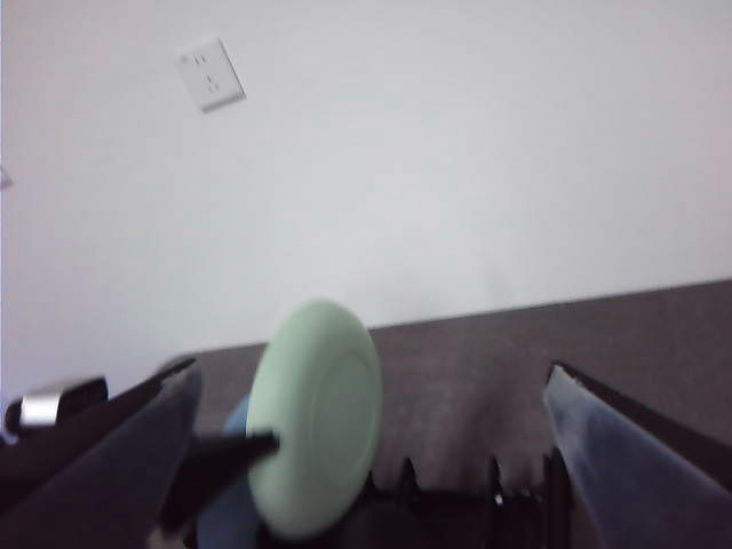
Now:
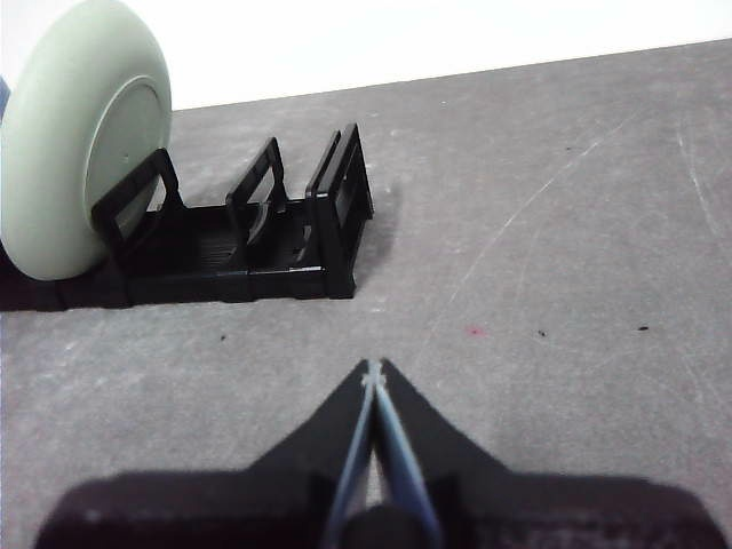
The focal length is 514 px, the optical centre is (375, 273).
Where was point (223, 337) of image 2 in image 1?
out of view
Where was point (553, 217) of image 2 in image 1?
out of view
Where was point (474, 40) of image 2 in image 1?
[626, 268]
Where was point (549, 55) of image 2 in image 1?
[703, 275]
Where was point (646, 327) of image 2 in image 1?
out of view
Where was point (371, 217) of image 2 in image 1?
[575, 508]
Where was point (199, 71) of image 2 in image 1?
[387, 301]
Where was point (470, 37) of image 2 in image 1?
[623, 265]
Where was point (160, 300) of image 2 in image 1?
out of view
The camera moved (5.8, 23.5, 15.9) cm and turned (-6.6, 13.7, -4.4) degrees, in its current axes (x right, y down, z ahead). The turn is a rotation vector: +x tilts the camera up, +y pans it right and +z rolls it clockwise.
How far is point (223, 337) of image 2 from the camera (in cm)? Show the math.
In image 1: out of view, so can't triangulate
Depth ≈ 33.5 cm
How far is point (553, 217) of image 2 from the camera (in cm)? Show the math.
In image 1: out of view, so can't triangulate
Depth ≈ 38.7 cm
